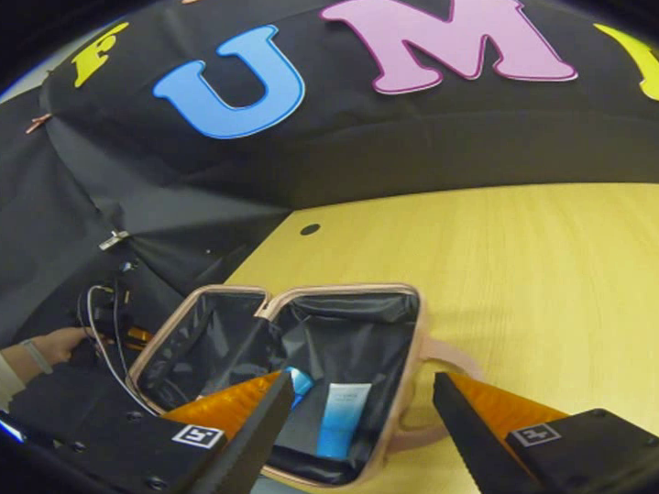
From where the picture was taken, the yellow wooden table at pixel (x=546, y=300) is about 0.264 m away.
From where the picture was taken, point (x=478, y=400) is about 0.090 m away.
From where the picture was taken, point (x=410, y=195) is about 0.637 m away.
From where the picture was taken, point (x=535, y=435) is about 0.046 m away.
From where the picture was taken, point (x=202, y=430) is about 0.064 m away.
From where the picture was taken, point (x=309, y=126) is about 0.551 m away.
